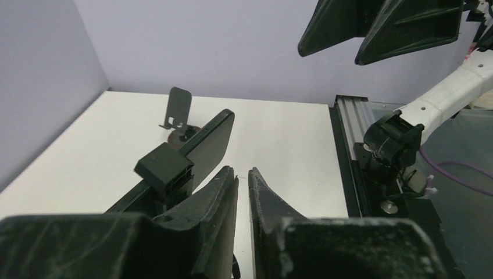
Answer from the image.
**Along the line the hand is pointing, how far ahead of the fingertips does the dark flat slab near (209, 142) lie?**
3.7 centimetres

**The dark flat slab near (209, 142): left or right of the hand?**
Left

